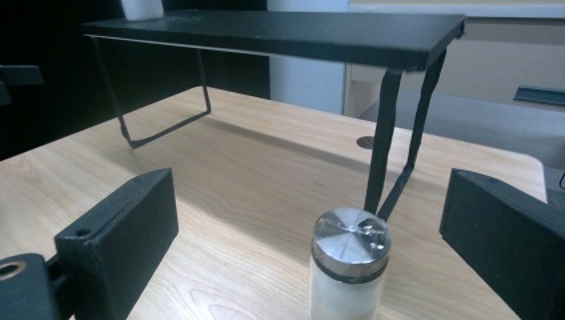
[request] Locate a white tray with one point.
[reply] The camera can't see the white tray from here.
[request] Does this frame include the jar? Reply YES or NO.
[reply] YES.
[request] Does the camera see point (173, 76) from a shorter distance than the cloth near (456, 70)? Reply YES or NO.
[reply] No cloth in view, so I can't say.
